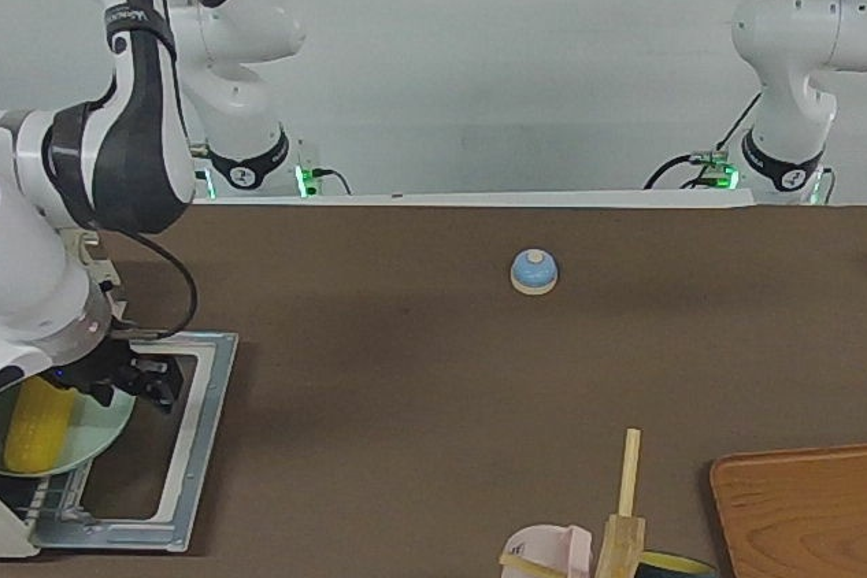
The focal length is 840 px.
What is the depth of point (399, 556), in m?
0.924
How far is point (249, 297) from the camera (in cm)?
113.6
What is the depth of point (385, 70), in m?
1.760
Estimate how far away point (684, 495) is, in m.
0.975
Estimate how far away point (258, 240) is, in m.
1.203
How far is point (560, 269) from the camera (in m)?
1.167
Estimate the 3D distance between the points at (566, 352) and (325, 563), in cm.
40.1
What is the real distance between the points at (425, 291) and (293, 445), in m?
0.283
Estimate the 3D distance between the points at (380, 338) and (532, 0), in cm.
90.3
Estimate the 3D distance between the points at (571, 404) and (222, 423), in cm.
42.3
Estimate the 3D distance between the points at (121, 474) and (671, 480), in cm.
63.9
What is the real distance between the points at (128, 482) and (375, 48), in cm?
109.3
